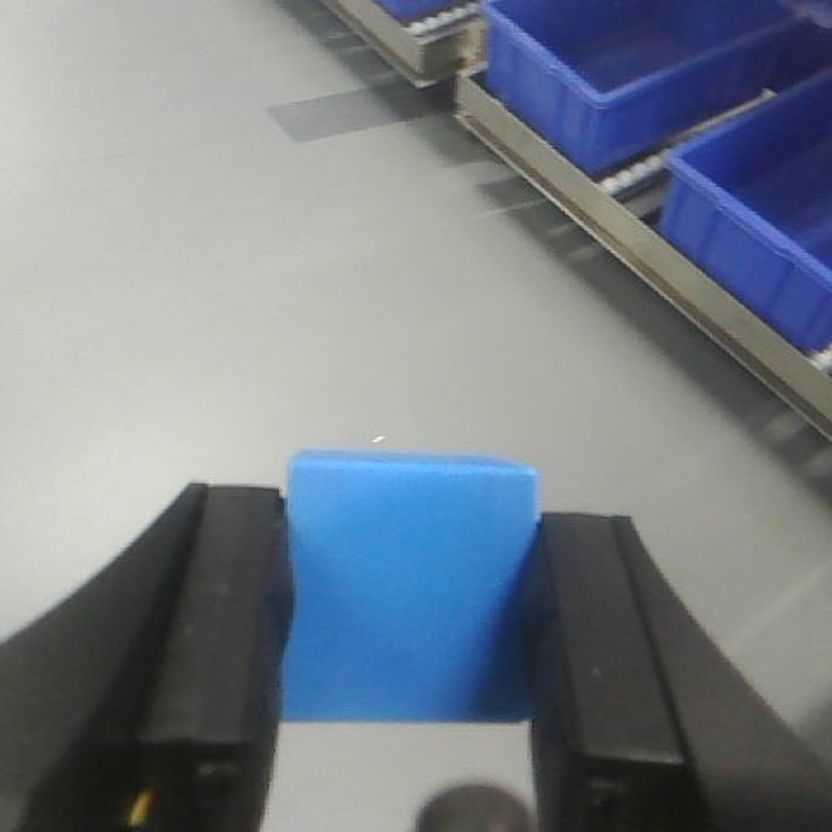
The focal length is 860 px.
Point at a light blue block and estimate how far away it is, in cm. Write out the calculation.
Pixel: (408, 545)
Edges: (409, 720), (414, 455)
Size in pixels = sqrt((414 - 409)^2 + (720 - 455)^2) = 265 px
Real size: about 4.2 cm
Depth = focal length * real size / size in pixels = 860 * 4.2 / 265 = 13.6 cm
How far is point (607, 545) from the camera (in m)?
0.117
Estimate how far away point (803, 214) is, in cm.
144.5
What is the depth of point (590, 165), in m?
1.483
